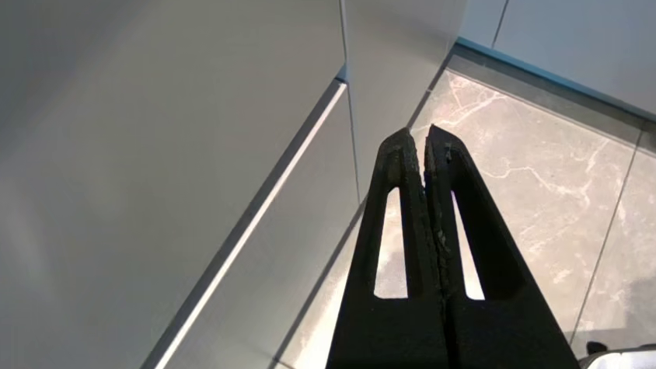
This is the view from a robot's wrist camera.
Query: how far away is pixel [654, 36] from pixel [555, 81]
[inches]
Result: 10.9 inches.
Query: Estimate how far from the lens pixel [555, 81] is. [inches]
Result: 37.2 inches.
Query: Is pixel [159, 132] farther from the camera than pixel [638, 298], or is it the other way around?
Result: Pixel [638, 298].
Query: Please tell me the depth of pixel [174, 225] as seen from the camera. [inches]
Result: 12.6 inches.
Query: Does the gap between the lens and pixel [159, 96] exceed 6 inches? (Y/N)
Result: Y.
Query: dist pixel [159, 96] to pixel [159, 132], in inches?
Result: 0.8 inches.
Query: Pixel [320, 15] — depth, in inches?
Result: 14.1 inches.
